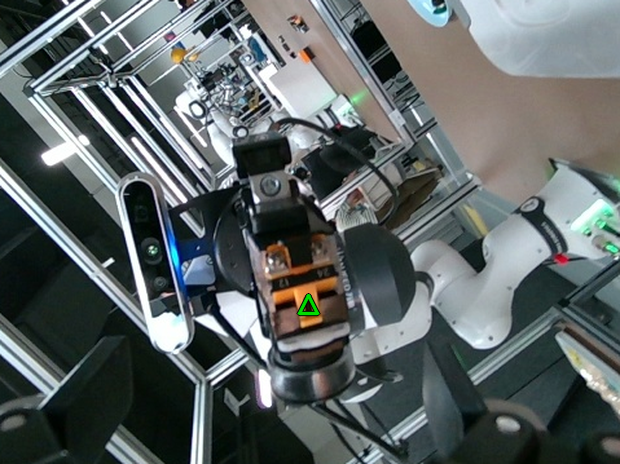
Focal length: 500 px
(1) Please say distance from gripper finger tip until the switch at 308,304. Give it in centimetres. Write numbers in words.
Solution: nine centimetres
